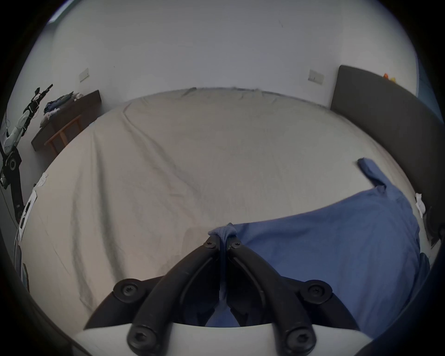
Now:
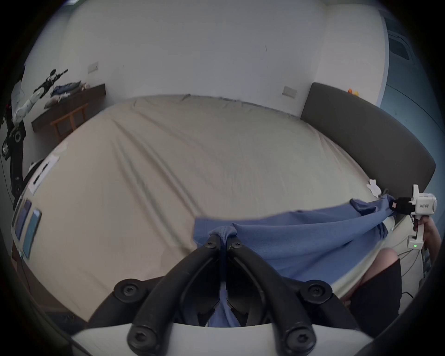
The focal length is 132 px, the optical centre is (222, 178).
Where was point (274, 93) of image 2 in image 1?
[299, 79]
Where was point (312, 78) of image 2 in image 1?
[339, 61]
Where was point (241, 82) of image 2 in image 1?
[258, 67]
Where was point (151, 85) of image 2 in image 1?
[149, 83]
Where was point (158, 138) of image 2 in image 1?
[125, 170]
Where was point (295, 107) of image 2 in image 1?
[323, 95]
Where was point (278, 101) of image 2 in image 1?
[304, 88]
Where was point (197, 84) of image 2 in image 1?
[203, 75]
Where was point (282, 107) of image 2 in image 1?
[309, 96]
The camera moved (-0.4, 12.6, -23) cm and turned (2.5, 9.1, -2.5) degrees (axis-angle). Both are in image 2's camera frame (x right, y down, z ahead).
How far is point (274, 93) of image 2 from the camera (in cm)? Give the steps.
Match in image 1: (299, 79)
Lens distortion: too large to triangulate
Estimated depth: about 115.6 cm
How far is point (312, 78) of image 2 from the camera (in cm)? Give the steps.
Match in image 1: (339, 61)
Lens distortion: too large to triangulate
Estimated depth: about 99.8 cm
